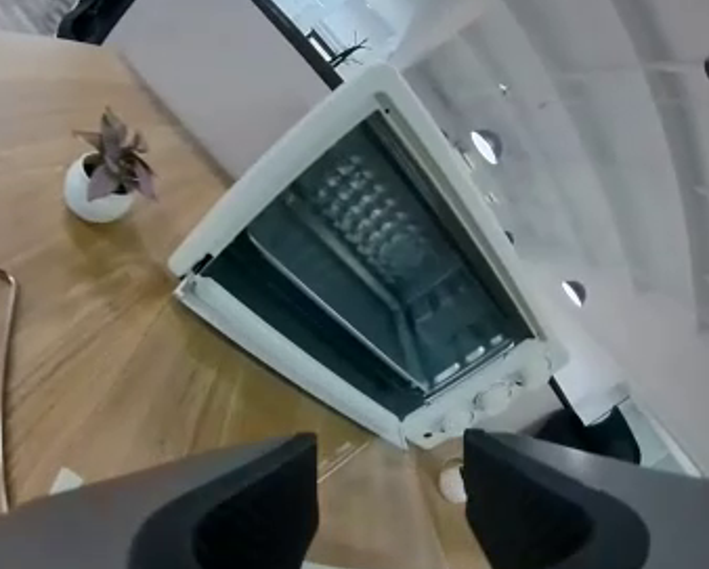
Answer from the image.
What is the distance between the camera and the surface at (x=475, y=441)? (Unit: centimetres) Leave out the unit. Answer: 8.1
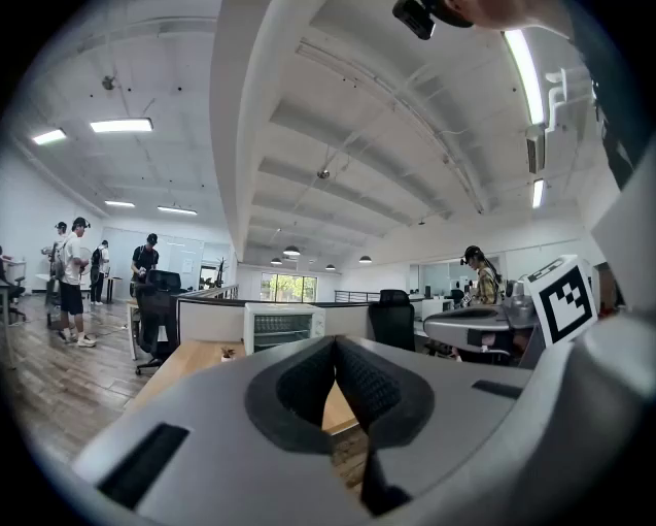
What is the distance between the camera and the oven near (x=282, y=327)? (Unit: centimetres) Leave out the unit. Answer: 98.0
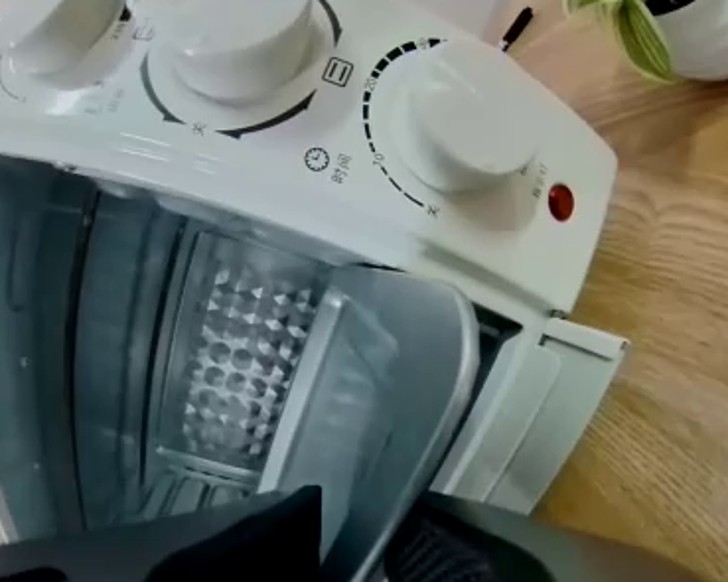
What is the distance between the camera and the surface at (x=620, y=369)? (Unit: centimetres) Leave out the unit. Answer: 8.8
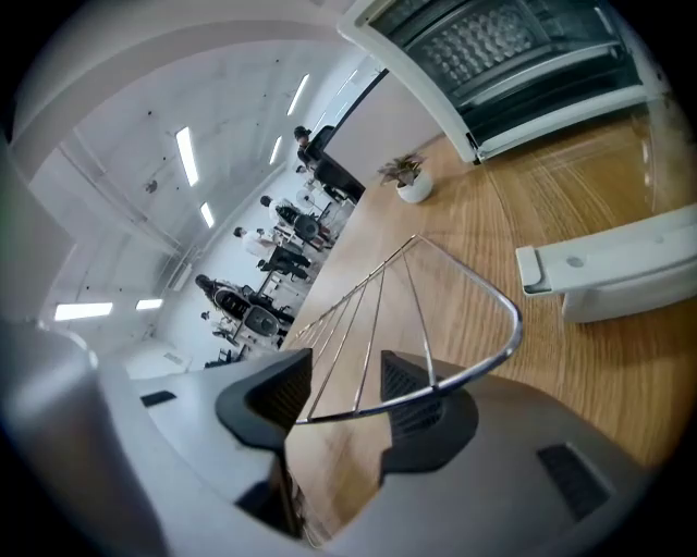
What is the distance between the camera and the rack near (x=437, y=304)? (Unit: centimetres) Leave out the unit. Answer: 14.5
